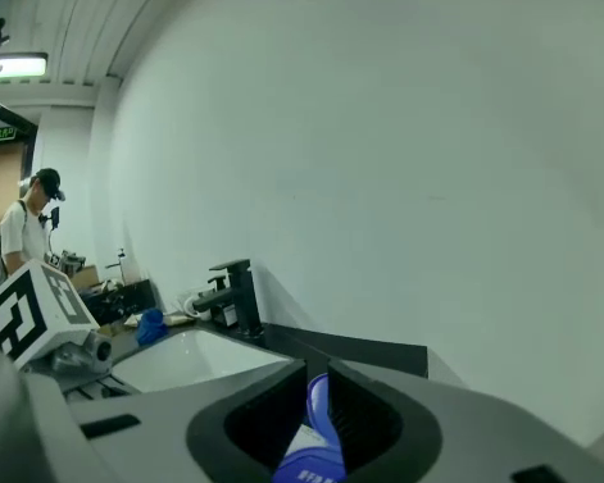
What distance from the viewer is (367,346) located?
1.076 feet

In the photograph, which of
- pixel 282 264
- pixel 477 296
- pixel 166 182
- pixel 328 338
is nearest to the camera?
pixel 477 296

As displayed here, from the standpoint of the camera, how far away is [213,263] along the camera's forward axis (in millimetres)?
571

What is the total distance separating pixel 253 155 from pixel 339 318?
420 mm

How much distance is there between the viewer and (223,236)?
531 millimetres

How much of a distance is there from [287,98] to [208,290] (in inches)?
21.09

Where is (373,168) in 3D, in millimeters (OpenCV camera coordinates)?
(122, -130, 319)

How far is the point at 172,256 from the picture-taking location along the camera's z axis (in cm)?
71.5

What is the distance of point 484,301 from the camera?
23.8cm

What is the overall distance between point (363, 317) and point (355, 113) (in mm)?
390

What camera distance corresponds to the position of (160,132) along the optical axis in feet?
2.266

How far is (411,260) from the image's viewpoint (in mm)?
301

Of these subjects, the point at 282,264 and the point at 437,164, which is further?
the point at 282,264

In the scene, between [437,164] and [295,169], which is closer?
[437,164]

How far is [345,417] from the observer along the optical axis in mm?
70

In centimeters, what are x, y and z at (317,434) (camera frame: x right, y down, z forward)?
(1.2, 19.9, 14.1)

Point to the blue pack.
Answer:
(304, 482)

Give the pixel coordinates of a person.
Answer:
(28,231)

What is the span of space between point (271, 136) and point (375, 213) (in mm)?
286
